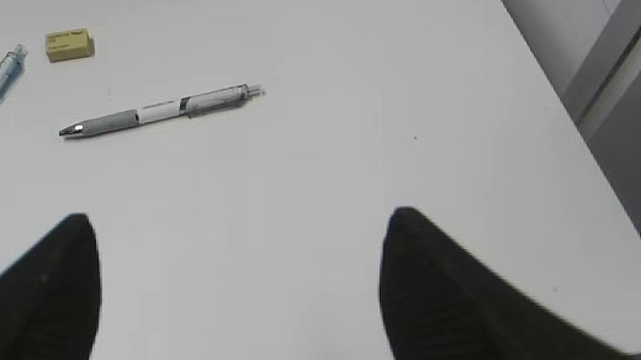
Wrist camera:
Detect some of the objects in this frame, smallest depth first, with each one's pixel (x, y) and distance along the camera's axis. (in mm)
1. gray and white pen: [234, 96], 433 mm
2. small yellow box: [72, 43], 464 mm

